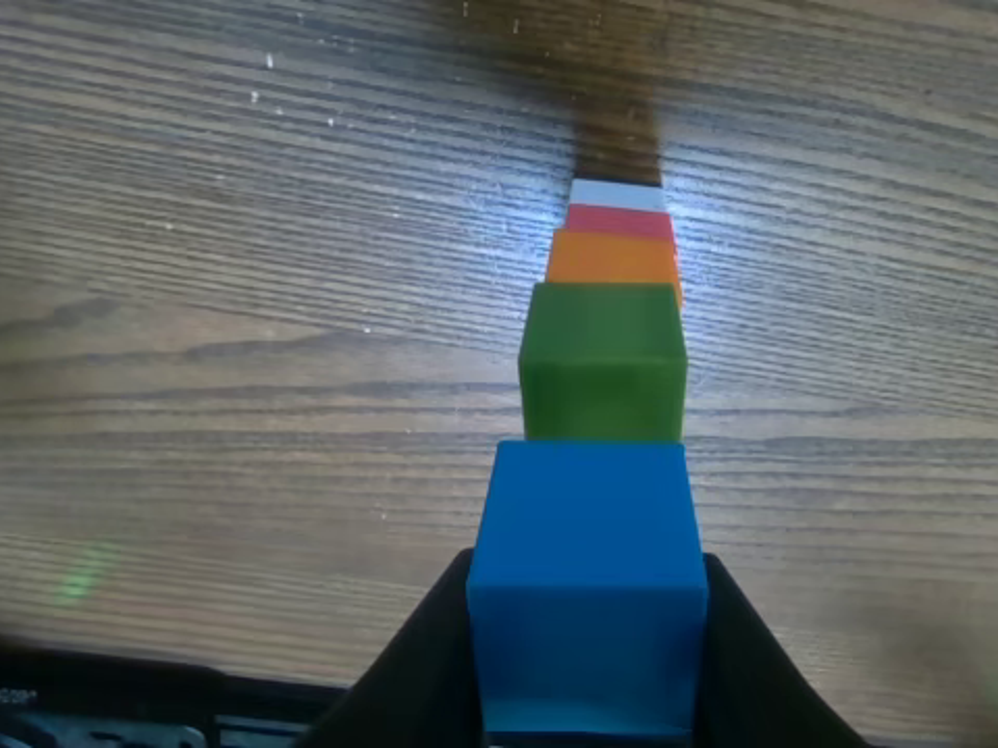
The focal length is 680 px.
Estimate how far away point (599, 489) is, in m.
0.084
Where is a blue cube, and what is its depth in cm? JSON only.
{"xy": [589, 574], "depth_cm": 7.3}
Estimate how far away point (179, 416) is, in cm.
24.1
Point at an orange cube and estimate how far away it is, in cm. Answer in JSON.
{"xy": [593, 258], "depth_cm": 13.1}
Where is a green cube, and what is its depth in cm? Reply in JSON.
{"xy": [601, 362], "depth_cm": 10.1}
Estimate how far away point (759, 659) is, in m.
0.065
